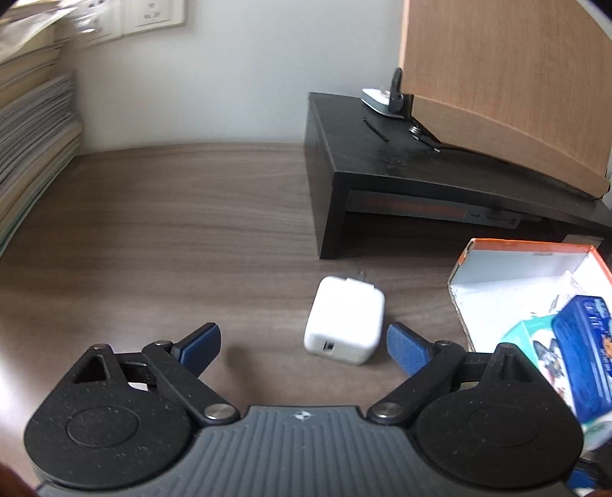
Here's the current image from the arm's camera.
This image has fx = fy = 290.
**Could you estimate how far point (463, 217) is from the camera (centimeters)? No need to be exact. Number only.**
27

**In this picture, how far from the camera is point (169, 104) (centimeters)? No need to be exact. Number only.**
30

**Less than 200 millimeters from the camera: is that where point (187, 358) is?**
Yes

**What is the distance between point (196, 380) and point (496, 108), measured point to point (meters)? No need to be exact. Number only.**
0.31

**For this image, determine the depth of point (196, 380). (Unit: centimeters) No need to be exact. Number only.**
7

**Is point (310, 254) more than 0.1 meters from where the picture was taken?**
Yes

